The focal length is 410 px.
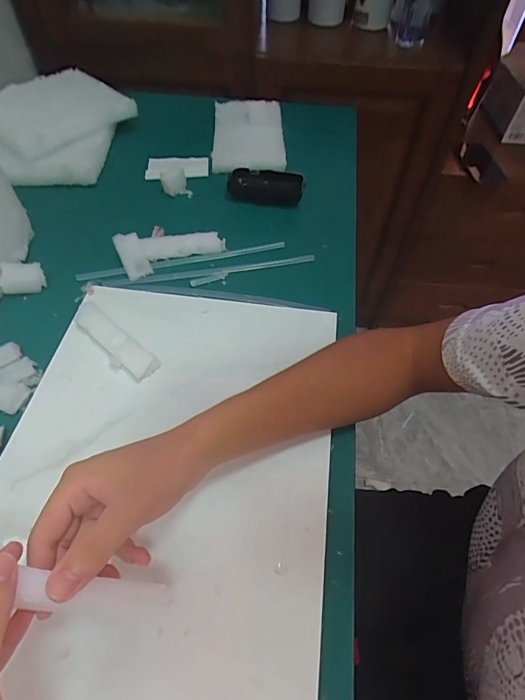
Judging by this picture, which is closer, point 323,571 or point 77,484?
point 77,484

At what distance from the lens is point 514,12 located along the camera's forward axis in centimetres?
106.5

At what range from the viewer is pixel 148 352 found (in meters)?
0.435

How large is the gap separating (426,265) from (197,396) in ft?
2.958

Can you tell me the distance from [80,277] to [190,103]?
43.5cm

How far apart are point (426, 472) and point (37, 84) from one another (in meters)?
1.246

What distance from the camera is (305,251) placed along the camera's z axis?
55.4 cm

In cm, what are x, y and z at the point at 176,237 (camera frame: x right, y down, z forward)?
(-11.4, -14.9, 54.2)

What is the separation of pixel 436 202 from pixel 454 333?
75.6 centimetres

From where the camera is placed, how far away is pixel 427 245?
1.060 meters

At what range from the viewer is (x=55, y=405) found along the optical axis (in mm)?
407

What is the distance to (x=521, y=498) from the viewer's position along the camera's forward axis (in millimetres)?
312

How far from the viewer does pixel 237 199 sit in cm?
62.2

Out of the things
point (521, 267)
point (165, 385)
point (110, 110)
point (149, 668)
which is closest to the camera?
point (149, 668)

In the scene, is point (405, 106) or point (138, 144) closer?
point (138, 144)

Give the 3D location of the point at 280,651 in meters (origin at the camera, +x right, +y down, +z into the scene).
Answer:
(0.013, 0.219, 0.297)

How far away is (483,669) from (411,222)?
0.911 meters

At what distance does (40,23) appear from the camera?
2.580 feet

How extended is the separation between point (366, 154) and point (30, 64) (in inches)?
28.86

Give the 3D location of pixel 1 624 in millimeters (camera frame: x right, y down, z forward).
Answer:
(-124, 130, 194)

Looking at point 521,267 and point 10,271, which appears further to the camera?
point 521,267

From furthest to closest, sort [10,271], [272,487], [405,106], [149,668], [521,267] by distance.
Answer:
1. [521,267]
2. [405,106]
3. [10,271]
4. [272,487]
5. [149,668]

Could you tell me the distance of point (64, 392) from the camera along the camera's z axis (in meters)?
0.417
